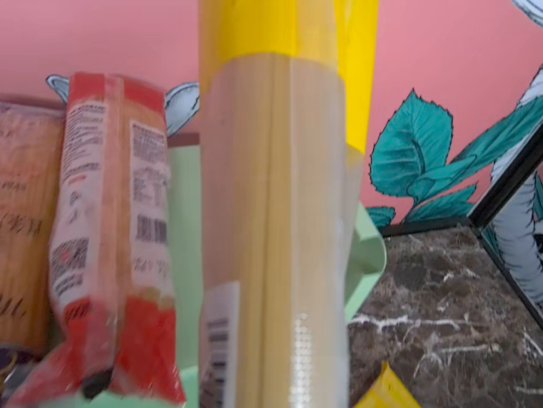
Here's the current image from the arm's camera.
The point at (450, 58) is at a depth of fifty centimetres.
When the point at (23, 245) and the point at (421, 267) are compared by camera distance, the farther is the point at (421, 267).
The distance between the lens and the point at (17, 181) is twenty-six centimetres.
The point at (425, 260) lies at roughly sixty-seven centimetres from the camera.
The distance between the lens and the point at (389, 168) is sixty-three centimetres.
